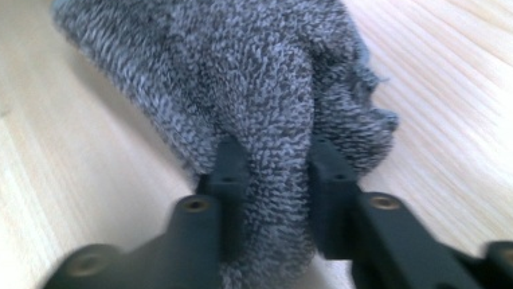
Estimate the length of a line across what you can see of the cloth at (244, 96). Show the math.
Actual size: about 7.3 cm
Endpoints: (168, 144), (354, 29)
Size in pixels = sqrt((354 - 168)^2 + (144 - 29)^2) = 219 px
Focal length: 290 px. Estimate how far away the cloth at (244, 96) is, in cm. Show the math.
Distance from the camera = focal length * actual size / size in pixels = 290 * 7.3 / 219 = 9.7 cm
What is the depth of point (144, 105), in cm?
10.0
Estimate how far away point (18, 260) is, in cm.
10.6
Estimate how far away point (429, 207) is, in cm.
11.3
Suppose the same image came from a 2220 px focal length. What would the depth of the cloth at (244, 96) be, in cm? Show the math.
Distance from the camera = focal length * actual size / size in pixels = 2220 * 7.3 / 219 = 74.0 cm
